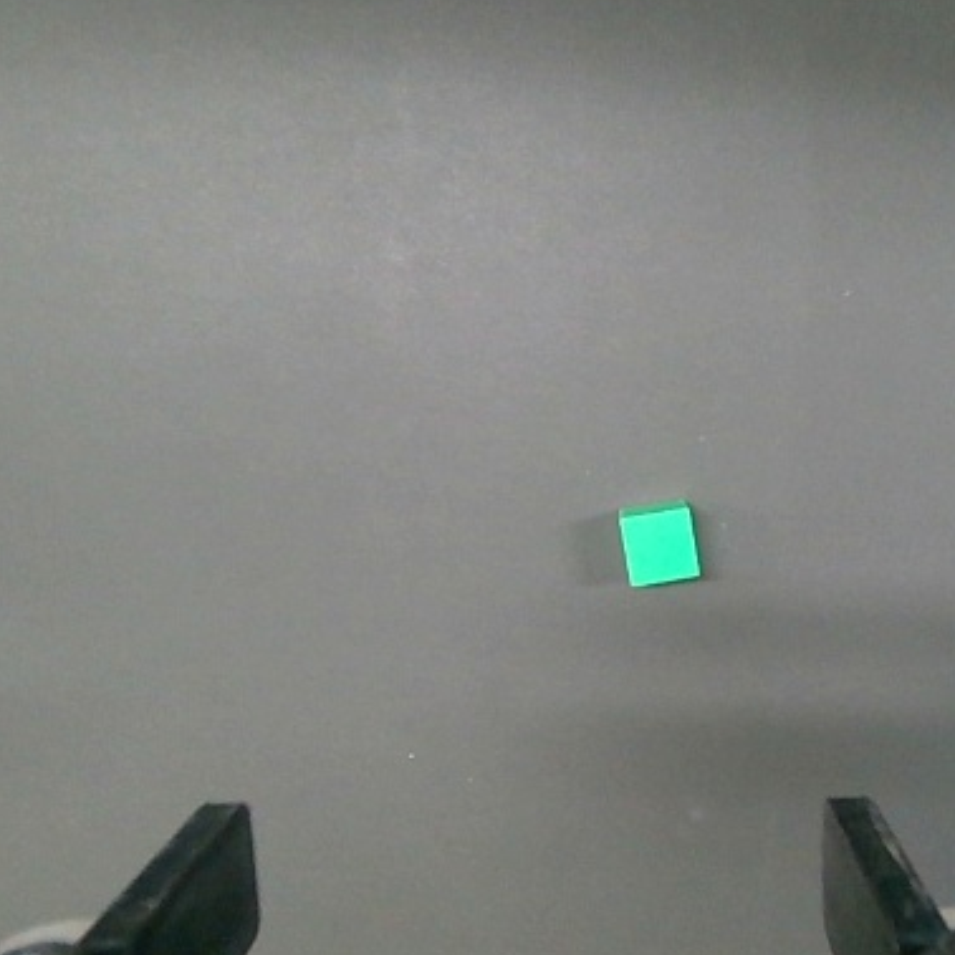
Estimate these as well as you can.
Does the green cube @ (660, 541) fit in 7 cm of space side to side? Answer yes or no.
Yes
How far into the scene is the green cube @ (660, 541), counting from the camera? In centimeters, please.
49.6 cm
